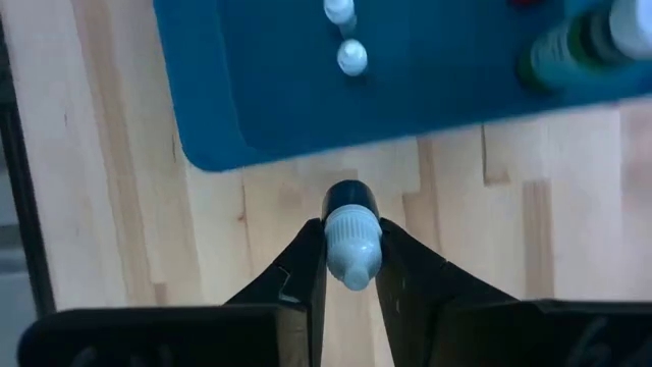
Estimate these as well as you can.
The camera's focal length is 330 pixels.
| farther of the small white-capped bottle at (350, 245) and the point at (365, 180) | The point at (365, 180). |
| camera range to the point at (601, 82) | 6.6 inches. |
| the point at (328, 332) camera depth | 10.2 inches. |
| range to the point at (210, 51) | 9.1 inches. |
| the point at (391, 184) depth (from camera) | 9.4 inches. |
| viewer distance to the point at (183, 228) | 10.4 inches. |
